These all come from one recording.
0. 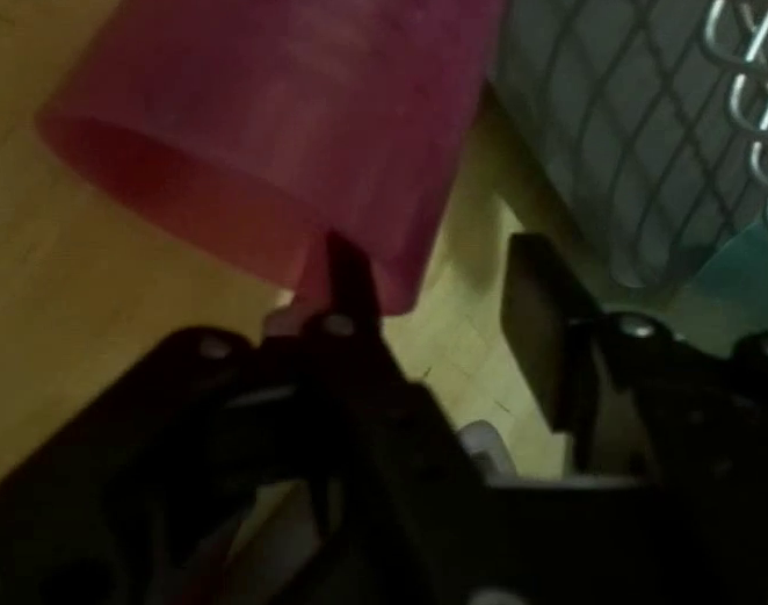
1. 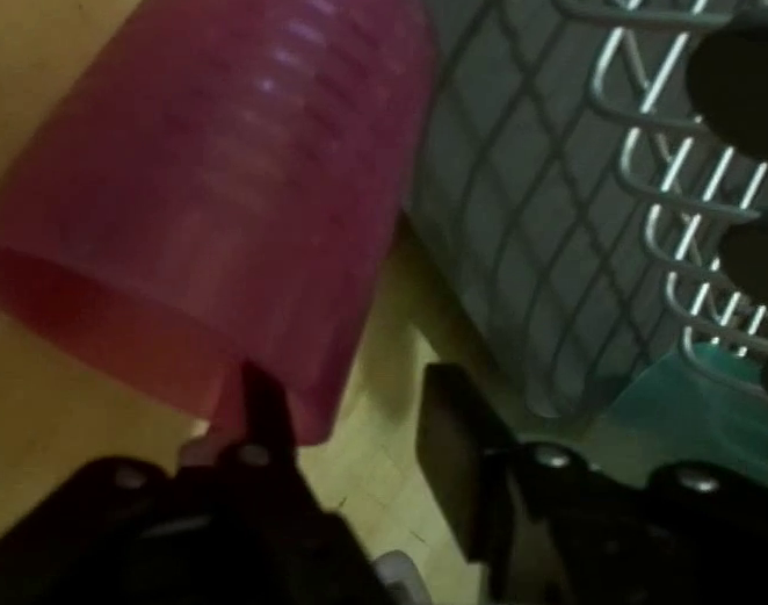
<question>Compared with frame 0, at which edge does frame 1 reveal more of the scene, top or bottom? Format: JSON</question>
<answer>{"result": "top"}</answer>
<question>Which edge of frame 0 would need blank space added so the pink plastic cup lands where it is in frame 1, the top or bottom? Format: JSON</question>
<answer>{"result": "top"}</answer>
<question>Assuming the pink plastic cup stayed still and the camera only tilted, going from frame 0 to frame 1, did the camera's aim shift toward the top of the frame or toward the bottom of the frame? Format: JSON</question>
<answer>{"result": "toward the top of the frame"}</answer>
